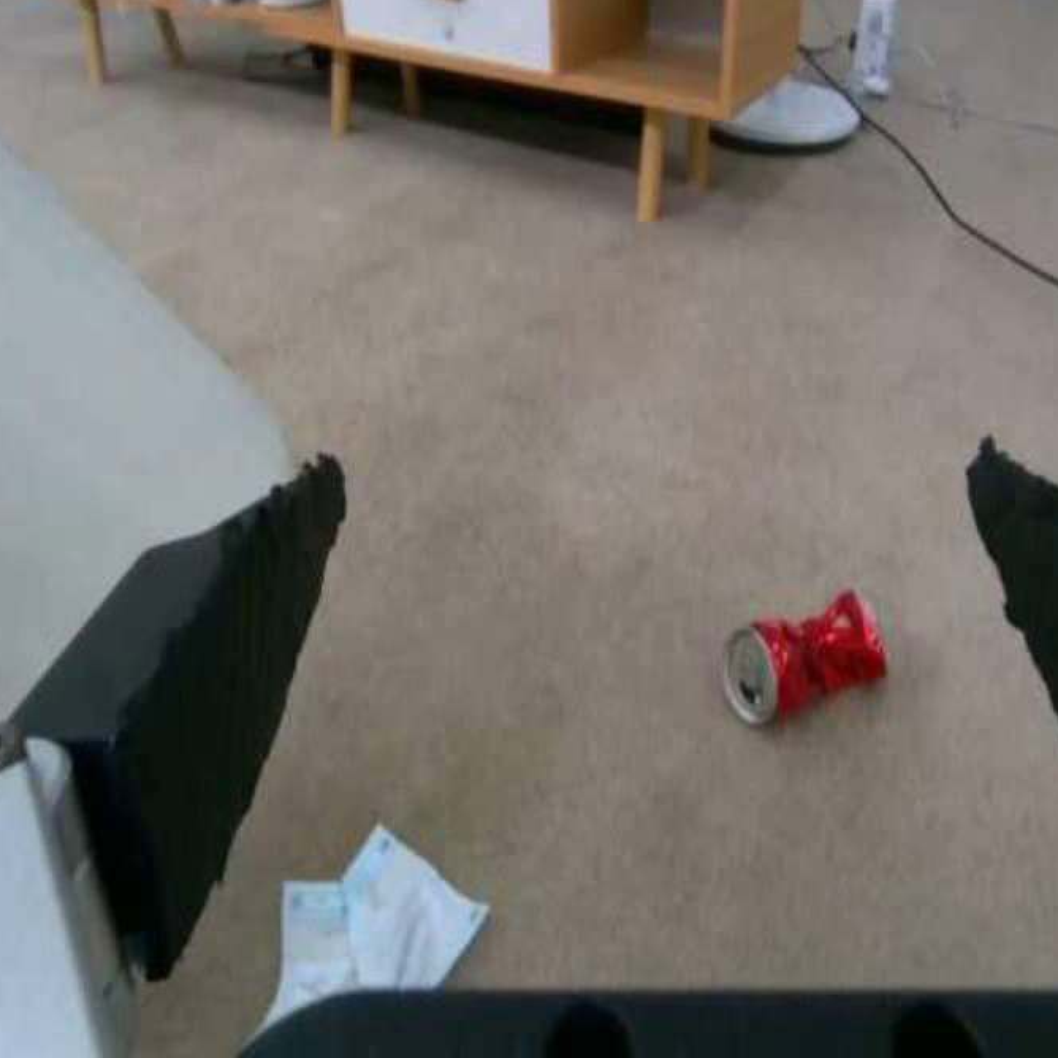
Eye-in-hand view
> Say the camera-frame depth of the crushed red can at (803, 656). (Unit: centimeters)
56.9 cm.
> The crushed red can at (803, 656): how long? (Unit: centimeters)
12.0 cm.
